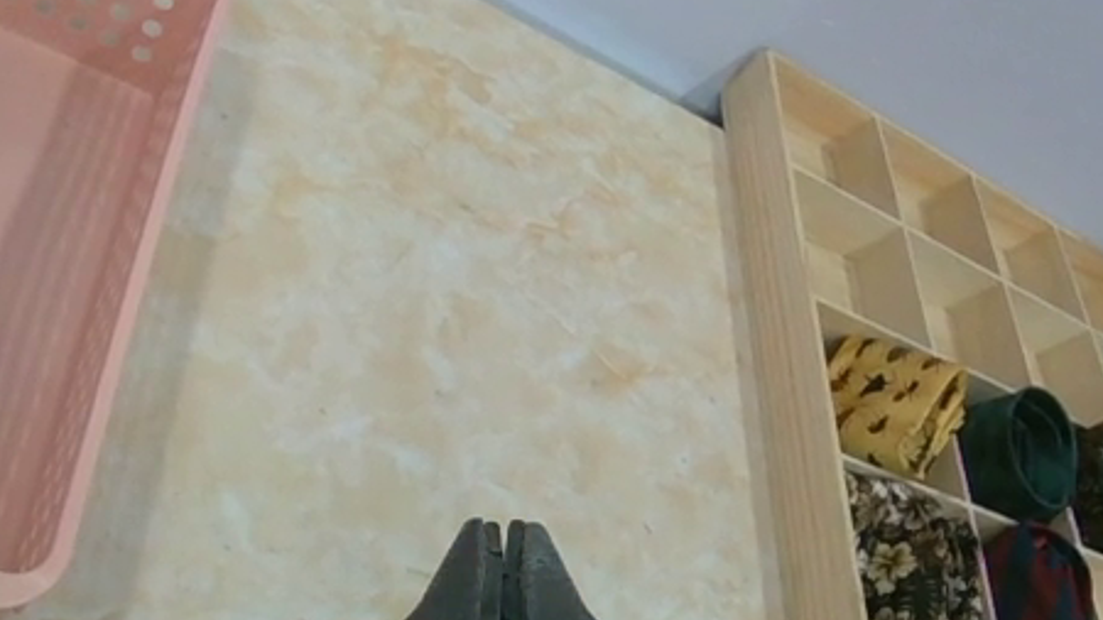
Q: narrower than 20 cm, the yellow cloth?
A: yes
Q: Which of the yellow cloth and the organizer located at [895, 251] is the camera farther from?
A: the organizer
